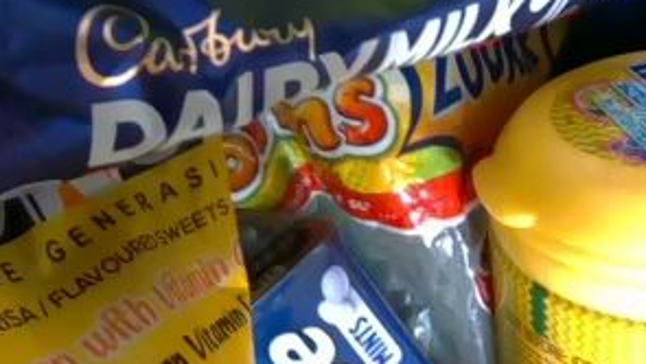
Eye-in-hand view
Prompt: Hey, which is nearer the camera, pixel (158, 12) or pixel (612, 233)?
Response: Pixel (158, 12)

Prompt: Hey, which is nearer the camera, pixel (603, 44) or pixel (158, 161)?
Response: Pixel (158, 161)

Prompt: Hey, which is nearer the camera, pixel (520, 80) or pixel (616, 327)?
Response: Pixel (616, 327)

